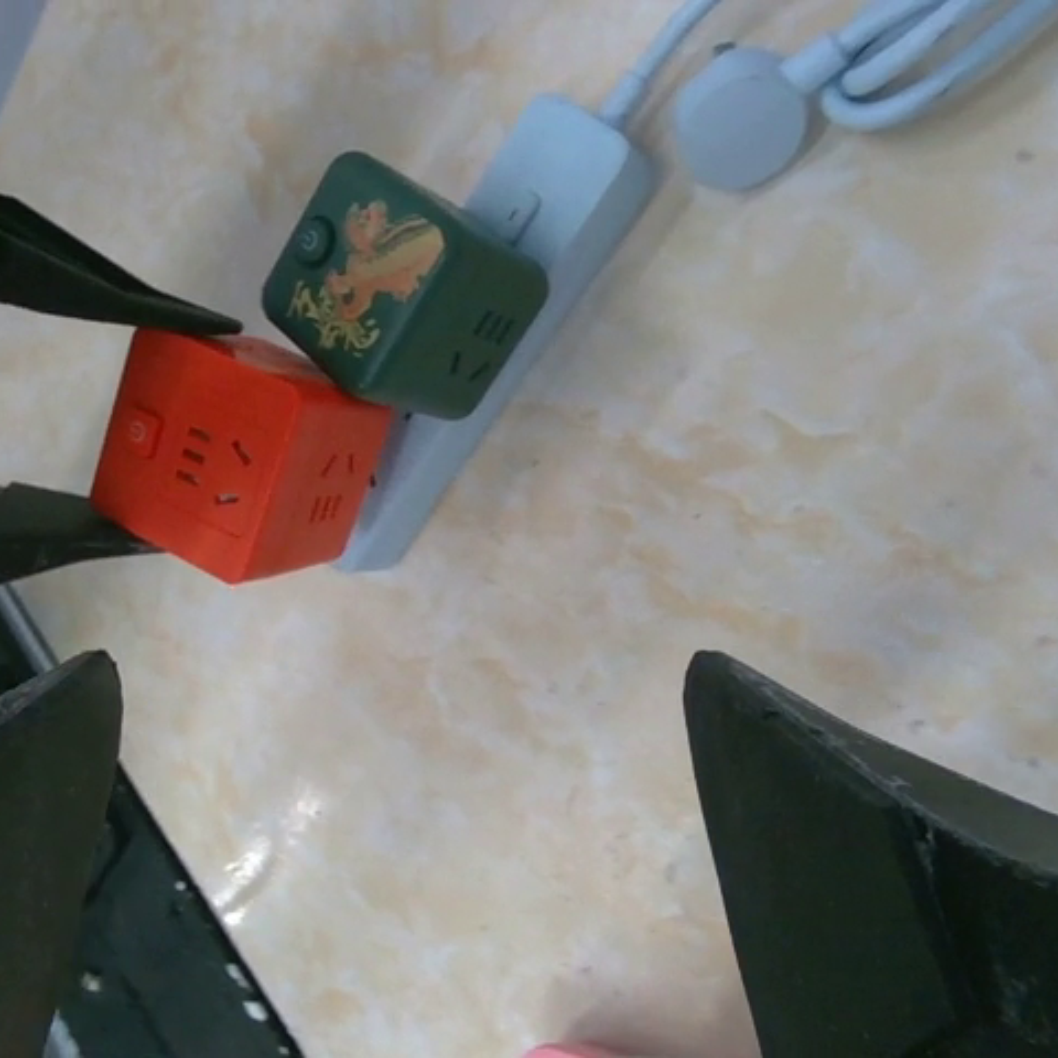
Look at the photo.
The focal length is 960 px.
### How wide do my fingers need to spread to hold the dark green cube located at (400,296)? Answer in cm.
7 centimetres.

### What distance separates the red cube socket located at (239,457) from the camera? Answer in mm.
260 millimetres.

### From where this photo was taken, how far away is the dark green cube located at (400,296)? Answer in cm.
26 centimetres.

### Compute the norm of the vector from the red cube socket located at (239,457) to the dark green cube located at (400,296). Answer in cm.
6 centimetres.

